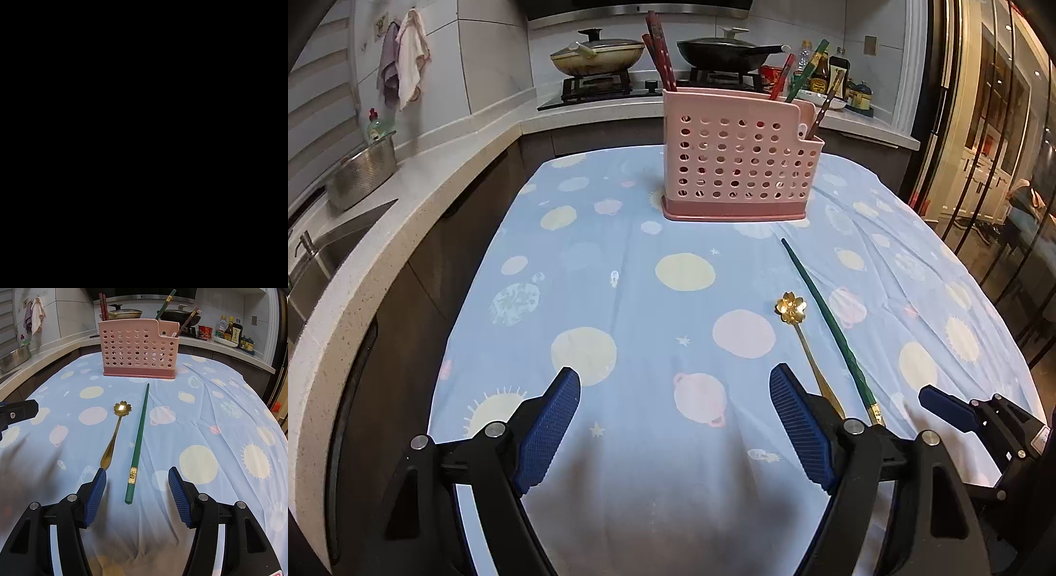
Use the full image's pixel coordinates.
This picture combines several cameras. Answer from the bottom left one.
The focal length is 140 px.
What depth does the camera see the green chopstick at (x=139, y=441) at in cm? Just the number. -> 17.5
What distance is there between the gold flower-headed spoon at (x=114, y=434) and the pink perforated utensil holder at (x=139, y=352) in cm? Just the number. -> 21.1
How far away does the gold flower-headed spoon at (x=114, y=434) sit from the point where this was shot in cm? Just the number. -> 18.5
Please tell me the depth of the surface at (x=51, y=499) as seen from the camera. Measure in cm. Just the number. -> 11.5
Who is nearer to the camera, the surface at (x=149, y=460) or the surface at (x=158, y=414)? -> surface at (x=149, y=460)
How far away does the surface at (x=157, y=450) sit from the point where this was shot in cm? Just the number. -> 16.8
